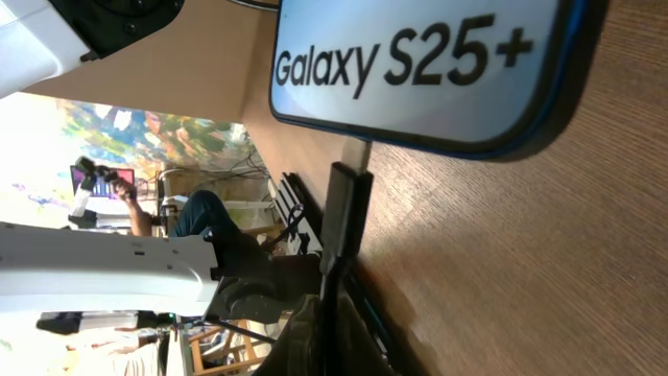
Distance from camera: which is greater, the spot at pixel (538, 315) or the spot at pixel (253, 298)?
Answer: the spot at pixel (253, 298)
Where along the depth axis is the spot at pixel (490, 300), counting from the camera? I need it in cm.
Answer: approximately 25.6 cm
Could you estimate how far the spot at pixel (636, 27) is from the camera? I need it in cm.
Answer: approximately 18.7 cm
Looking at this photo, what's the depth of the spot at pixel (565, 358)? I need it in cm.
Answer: approximately 21.1 cm
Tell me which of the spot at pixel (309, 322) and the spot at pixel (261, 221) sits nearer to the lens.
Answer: the spot at pixel (309, 322)
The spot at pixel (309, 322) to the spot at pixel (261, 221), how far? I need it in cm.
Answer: approximately 289.1 cm
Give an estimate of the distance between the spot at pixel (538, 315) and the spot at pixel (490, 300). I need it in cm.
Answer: approximately 3.5 cm
